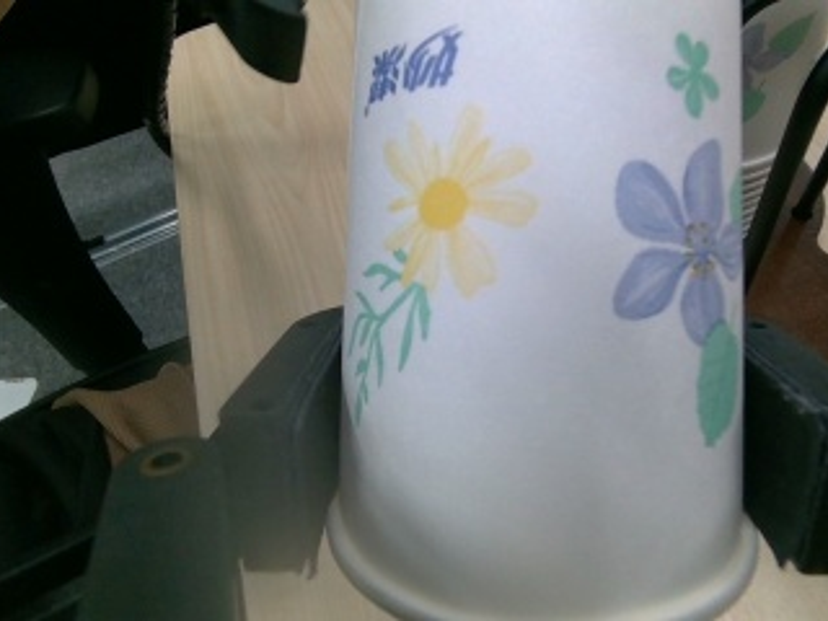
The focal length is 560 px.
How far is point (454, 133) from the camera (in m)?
0.055
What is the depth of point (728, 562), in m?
0.063
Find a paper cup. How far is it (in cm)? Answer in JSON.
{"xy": [539, 503], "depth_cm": 5.4}
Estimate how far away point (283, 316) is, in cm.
26.5
